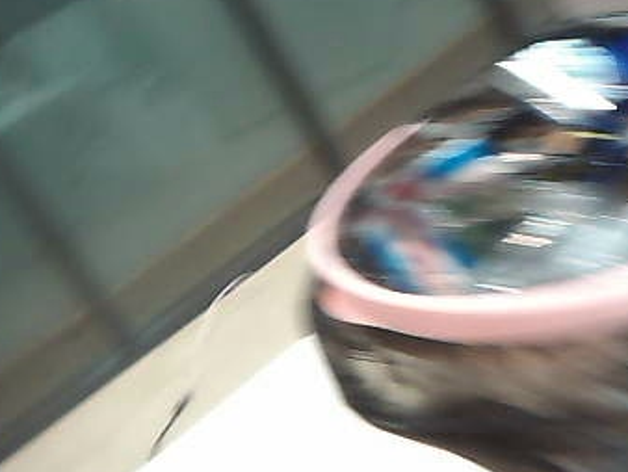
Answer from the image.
Prompt: Let me check the distance from the point at (x=580, y=409) to the point at (x=235, y=406). [m]
Response: 0.60 m

Prompt: Let me check the distance from the point at (x=78, y=311) to the point at (x=157, y=43). [m]
Response: 1.00 m

Prompt: Let me check the distance from the point at (x=21, y=28) to the point at (x=136, y=69). [m]
Response: 0.42 m

Prompt: Work out how far the point at (x=235, y=406) is from the camera's viewpoint. [m]
Response: 0.85 m

